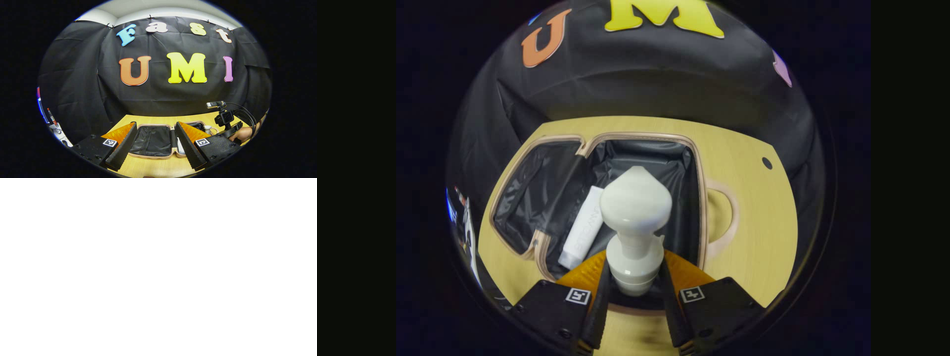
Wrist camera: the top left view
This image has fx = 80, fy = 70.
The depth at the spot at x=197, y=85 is 605 millimeters.
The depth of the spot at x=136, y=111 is 703 millimeters.
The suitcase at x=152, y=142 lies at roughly 319 millimeters from the camera.
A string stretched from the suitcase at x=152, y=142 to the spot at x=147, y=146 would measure 42 millimeters.
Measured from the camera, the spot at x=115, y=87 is 666 millimeters away.
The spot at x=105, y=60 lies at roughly 602 millimeters from the camera.
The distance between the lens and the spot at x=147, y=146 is 284 millimeters.
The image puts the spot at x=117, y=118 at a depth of 734 millimeters.
